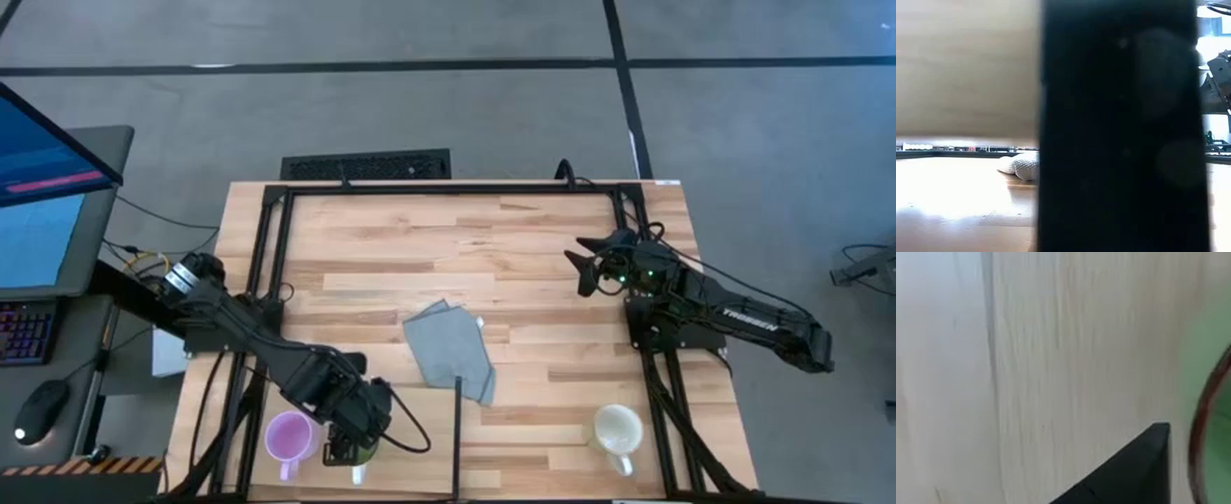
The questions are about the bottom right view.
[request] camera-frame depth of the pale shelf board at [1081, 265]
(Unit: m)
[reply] I'd estimate 0.201m.
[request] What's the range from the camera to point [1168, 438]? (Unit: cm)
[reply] That's 10.0cm.
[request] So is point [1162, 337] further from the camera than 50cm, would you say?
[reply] No
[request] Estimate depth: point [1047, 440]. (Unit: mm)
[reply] Maybe 224mm.
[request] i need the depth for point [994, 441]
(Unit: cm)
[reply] It's about 27.7cm away.
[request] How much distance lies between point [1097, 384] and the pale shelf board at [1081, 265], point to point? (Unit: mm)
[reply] Approximately 52mm.
